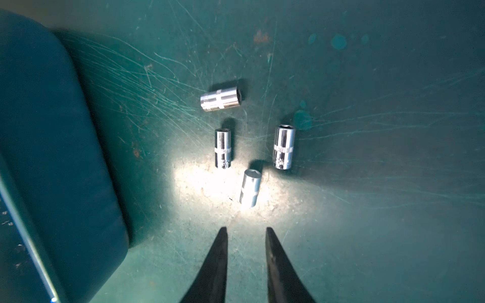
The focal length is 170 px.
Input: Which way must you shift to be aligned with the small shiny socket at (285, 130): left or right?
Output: right
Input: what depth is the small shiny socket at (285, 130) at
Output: about 10.5 centimeters
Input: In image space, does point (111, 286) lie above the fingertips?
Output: no
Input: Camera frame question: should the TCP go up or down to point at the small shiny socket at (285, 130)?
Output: up
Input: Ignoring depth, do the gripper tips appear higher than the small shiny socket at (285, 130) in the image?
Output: no
